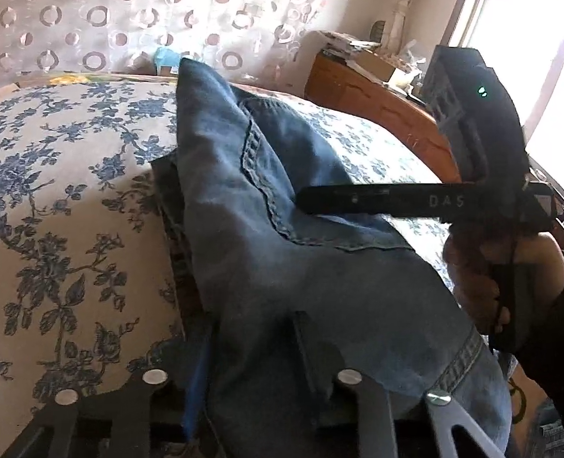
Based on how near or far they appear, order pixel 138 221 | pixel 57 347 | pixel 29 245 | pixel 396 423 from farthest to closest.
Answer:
pixel 138 221 → pixel 29 245 → pixel 57 347 → pixel 396 423

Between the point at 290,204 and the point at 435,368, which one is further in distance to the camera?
the point at 290,204

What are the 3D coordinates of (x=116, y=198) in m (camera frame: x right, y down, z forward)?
(-0.112, -0.023, 0.181)

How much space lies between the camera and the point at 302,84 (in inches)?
82.49

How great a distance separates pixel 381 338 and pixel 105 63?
6.618 feet

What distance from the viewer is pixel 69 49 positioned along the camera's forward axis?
1212 mm

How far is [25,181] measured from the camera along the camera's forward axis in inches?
6.26

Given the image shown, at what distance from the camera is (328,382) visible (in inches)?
2.97

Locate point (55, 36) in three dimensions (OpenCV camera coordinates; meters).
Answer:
(-1.280, -1.192, 1.100)

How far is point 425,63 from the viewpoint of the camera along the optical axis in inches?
62.99

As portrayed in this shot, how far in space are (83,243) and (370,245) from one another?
0.16 metres

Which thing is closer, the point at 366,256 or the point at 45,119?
the point at 366,256

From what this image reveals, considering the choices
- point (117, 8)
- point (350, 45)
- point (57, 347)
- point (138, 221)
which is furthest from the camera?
point (350, 45)

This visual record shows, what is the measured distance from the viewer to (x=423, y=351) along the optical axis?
0.385ft

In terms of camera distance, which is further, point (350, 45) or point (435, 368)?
point (350, 45)

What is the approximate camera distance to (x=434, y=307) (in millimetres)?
135

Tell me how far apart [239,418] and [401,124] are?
171.1 cm

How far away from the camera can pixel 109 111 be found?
267 millimetres

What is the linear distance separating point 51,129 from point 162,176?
0.504 feet

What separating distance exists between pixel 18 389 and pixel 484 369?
22.0 cm

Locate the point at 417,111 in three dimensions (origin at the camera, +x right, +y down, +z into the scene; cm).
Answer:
(74.1, -63.6, 141.4)

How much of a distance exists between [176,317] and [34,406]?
8.5 cm

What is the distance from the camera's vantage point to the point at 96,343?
0.360 ft
